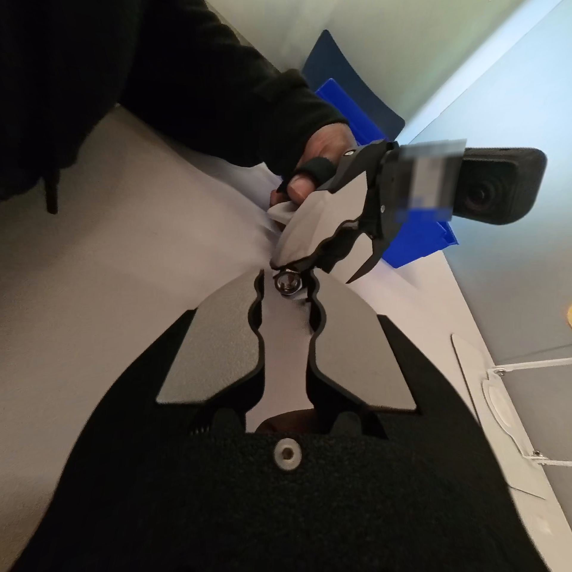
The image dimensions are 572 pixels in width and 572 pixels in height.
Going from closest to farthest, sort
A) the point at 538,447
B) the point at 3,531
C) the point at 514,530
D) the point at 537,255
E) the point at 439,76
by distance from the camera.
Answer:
1. the point at 514,530
2. the point at 3,531
3. the point at 538,447
4. the point at 537,255
5. the point at 439,76

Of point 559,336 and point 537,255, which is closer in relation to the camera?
point 559,336

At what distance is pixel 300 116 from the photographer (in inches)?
8.71

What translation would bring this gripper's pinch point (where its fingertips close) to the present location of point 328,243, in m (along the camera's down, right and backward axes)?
(-0.022, 0.033, -0.044)

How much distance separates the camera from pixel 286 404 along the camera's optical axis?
0.589ft

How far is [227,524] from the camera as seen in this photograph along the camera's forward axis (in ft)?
0.131

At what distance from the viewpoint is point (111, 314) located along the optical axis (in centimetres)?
14.0

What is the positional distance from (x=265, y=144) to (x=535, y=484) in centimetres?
58.9

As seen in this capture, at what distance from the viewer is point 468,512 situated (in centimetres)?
4.1

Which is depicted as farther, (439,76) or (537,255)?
(439,76)

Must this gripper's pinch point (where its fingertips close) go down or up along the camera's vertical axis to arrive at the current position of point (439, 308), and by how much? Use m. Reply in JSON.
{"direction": "down", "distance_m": 0.056}

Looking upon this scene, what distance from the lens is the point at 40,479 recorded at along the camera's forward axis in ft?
0.321

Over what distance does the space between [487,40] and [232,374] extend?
1512 millimetres

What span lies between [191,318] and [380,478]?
7.1 centimetres

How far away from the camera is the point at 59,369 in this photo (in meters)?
0.116

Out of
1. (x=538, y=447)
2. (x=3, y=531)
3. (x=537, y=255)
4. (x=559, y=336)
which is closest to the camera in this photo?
(x=3, y=531)

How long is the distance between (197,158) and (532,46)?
1239 mm

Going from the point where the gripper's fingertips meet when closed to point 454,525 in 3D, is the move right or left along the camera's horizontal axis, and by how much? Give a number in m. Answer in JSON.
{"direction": "right", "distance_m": 0.029}

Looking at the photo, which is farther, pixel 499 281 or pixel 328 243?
pixel 499 281

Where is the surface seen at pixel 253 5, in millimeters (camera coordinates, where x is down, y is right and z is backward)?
(-1035, -122, -887)

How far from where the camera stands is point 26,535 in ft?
0.295

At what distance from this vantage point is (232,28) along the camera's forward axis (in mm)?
934

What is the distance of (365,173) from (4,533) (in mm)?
243

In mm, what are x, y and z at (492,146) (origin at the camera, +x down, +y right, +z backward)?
(-441, 653, -758)

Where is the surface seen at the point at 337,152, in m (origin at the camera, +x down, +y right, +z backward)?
(-0.103, 0.040, -0.185)

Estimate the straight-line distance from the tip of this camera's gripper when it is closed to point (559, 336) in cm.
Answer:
62.5

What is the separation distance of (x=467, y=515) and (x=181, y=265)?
18.8 cm
